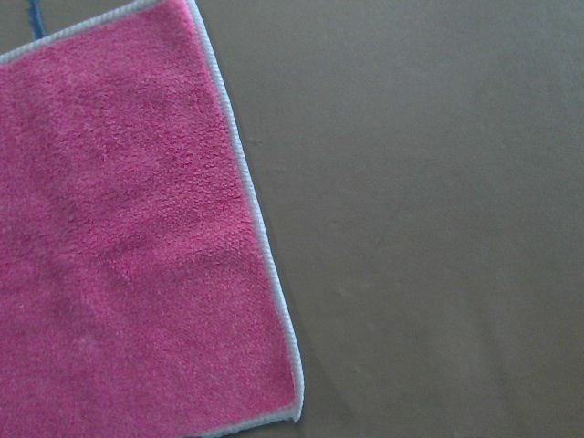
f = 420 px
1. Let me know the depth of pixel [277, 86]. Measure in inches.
Approximately 9.0 in.
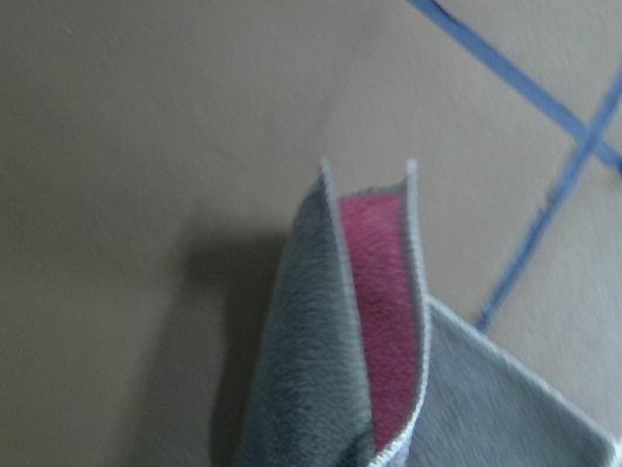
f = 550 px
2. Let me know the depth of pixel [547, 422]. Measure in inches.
Approximately 10.5 in.
